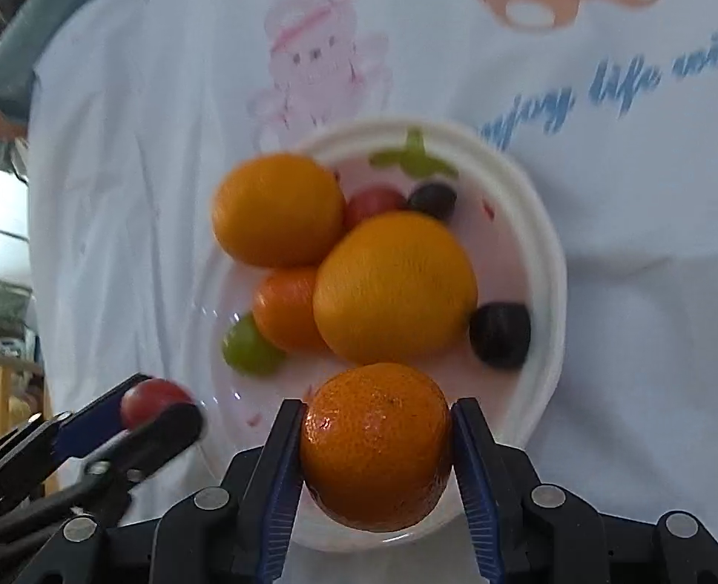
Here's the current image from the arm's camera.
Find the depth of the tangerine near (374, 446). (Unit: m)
0.095 m

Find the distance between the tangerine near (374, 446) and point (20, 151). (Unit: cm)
93.8 cm

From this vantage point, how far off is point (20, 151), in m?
0.681 m

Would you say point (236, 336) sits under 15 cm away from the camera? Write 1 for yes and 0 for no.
0

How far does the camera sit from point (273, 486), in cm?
8.5 cm

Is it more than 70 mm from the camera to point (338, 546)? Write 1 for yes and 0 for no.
1

